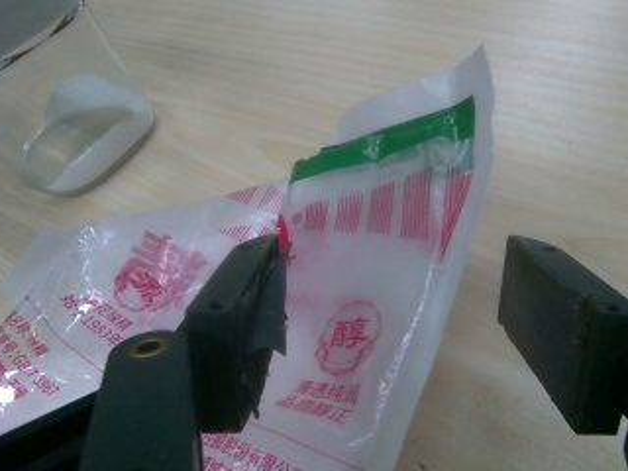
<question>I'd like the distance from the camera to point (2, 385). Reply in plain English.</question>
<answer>The depth is 4.7 inches.</answer>
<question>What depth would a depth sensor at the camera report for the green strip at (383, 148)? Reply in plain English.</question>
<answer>About 5.4 inches.</answer>
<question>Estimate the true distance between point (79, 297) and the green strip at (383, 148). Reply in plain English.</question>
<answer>Just about 4.3 inches.</answer>
